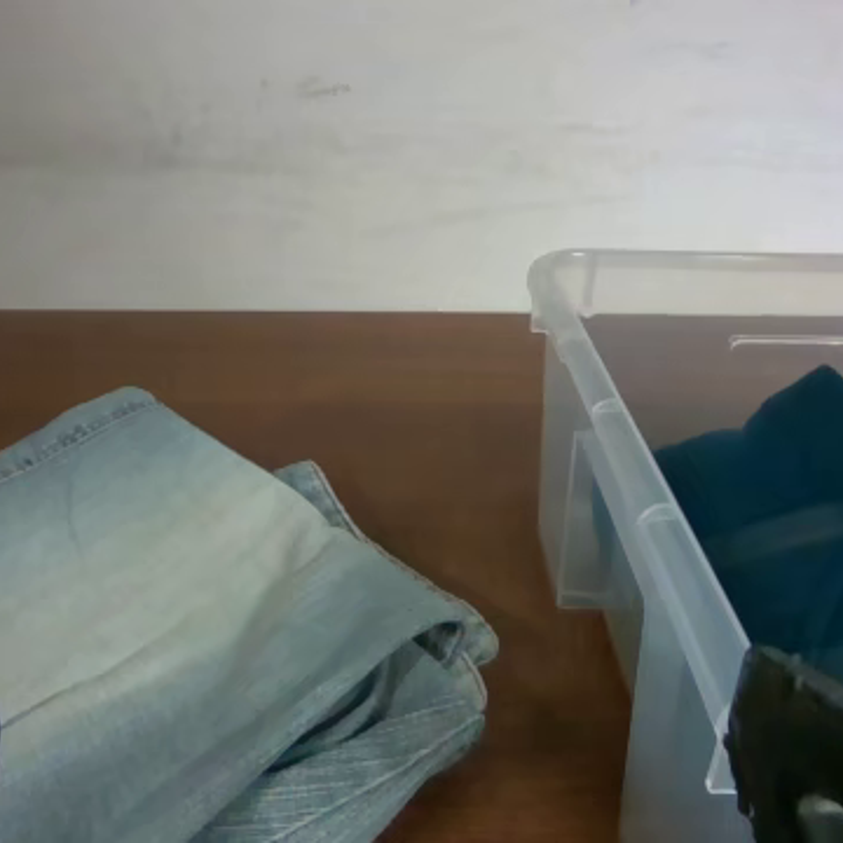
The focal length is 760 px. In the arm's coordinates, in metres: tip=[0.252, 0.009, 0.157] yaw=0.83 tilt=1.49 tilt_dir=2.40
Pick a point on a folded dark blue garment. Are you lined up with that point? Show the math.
Folded dark blue garment: at (813, 551)
Spot straight below the gripper: below the image
Error right in the image ≈ 0.153 m
Error up in the image ≈ 0.135 m
Image right, in the arm's axes = (cos(yaw), sin(yaw)) = (cos(0.83), sin(0.83)) = (0.675, 0.738)
Image up, in the arm's axes = (-sin(yaw), cos(yaw)) = (-0.738, 0.675)
Move = error right × image right + error up × image up = 0.153 × (0.675, 0.738) + 0.135 × (-0.738, 0.675) = (0.004, 0.204) m
Target = tip + move = (0.252, 0.009) + (0.004, 0.204) = (0.256, 0.213) m
Distance to move = √(0.004² + 0.204²) = 0.204 m
Lined up (within 0.02 m)? 0.204 ≥ 0.02, so no
